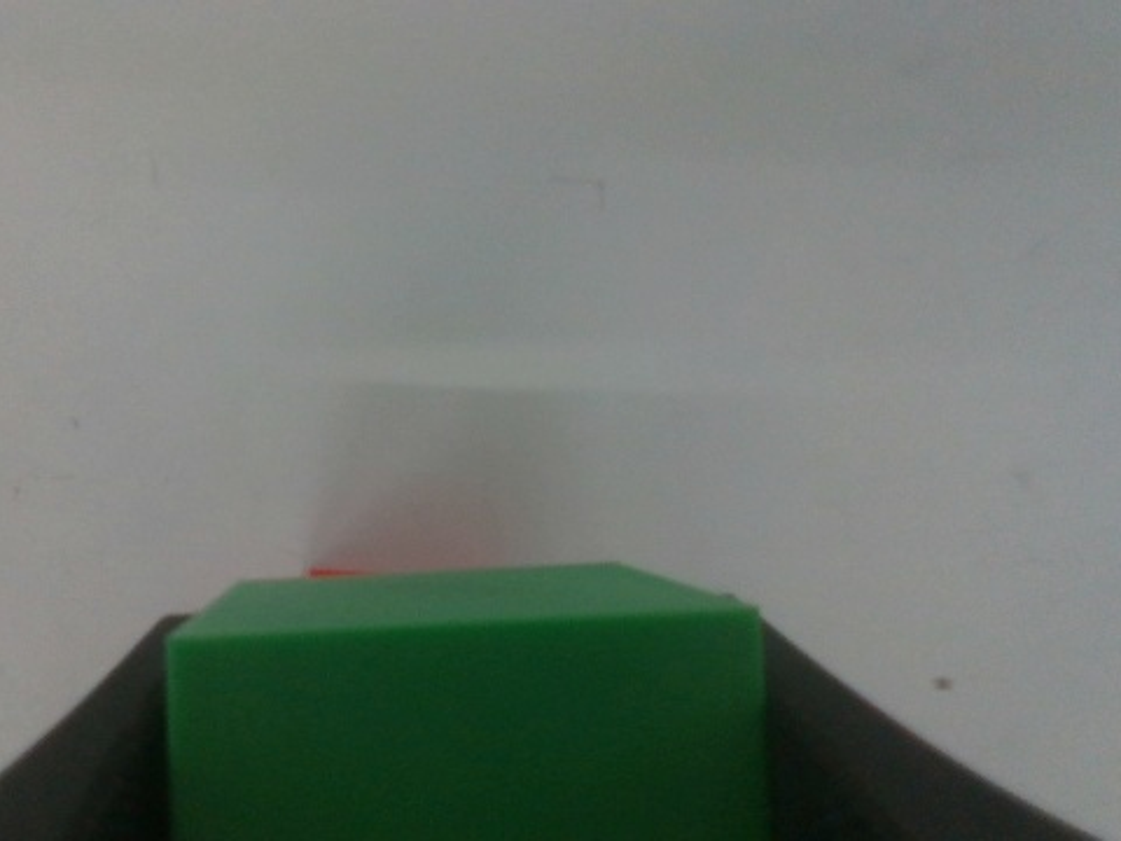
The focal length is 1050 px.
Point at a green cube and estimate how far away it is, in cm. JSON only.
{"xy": [505, 704], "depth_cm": 10.5}
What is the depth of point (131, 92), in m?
0.263
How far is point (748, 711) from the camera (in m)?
0.096
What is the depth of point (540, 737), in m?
0.105
